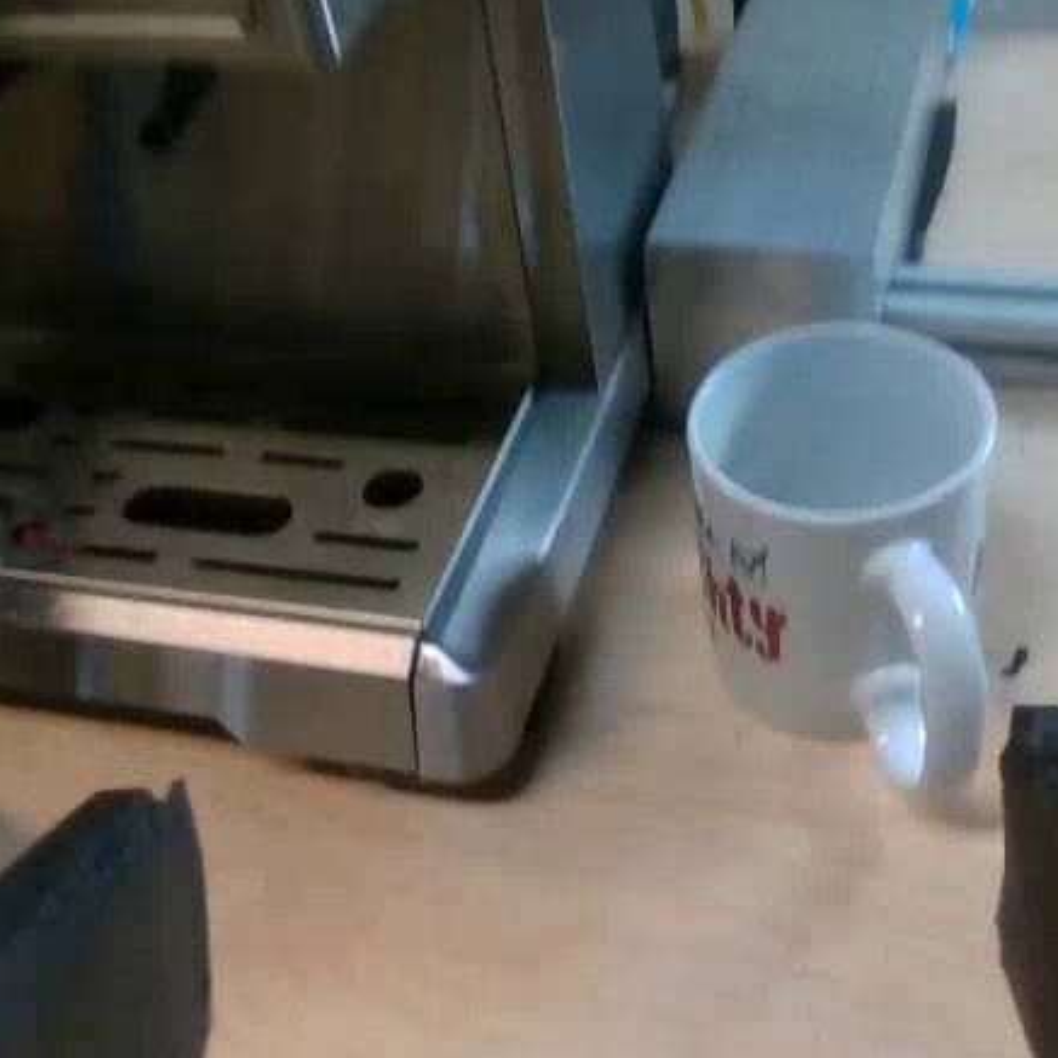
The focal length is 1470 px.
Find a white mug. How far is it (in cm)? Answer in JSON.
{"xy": [831, 536], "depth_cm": 37.2}
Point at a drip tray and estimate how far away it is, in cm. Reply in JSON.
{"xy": [129, 499], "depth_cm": 46.8}
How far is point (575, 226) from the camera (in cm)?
44.6
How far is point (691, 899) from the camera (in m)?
0.403
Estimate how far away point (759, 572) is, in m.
0.392
